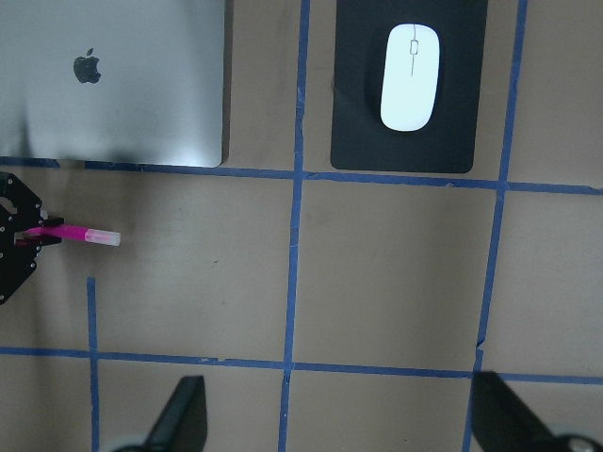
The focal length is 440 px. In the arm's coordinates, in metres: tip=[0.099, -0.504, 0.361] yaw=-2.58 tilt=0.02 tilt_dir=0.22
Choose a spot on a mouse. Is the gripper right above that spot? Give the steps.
Mouse: pixel (411, 72)
Spot straight below the gripper: (318, 241)
Gap right in the image ≈ 0.102 m
Gap up in the image ≈ 0.186 m
Image right, in the arm's axes = (cos(yaw), sin(yaw)) = (cos(-2.58), sin(-2.58)) = (-0.846, -0.533)
Image up, in the arm's axes = (-sin(yaw), cos(yaw)) = (0.533, -0.846)
Move = gap right * image right + gap up * image up = 0.102 * (-0.846, -0.533) + 0.186 * (0.533, -0.846) = (0.013, -0.212) m
Goal = tip + move = (0.099, -0.504) + (0.013, -0.212) = (0.112, -0.716) m
Length of the move = sqrt(0.013^2 + (-0.212)^2) = 0.212 m
Lined up (within 0.02 m)? 0.212 >= 0.02, so no
